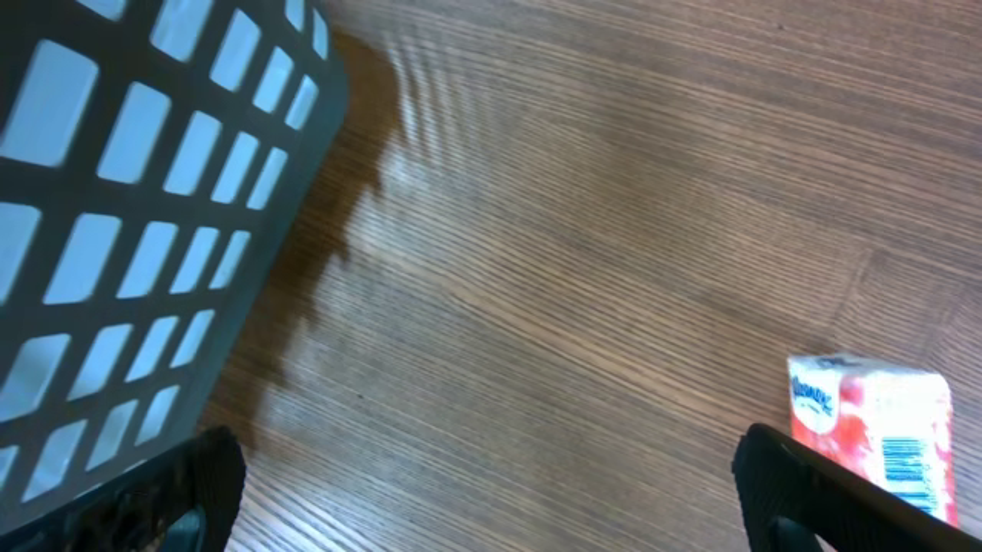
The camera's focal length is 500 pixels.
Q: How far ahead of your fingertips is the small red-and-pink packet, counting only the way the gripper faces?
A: 5.7 cm
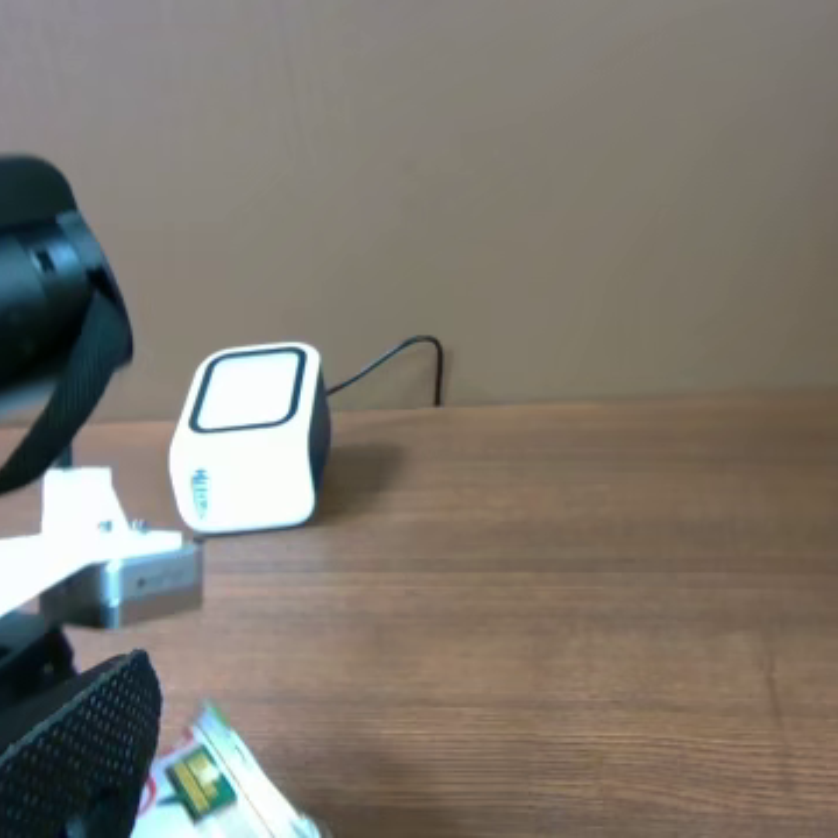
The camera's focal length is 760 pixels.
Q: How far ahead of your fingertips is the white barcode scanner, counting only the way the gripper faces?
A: 35.1 cm
